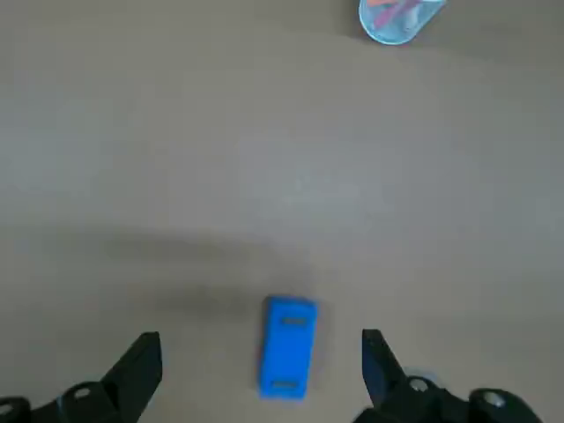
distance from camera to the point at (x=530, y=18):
424 mm
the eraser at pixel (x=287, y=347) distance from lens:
377 mm
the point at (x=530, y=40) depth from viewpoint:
424 mm
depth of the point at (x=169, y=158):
400 mm
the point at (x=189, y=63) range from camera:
401 mm
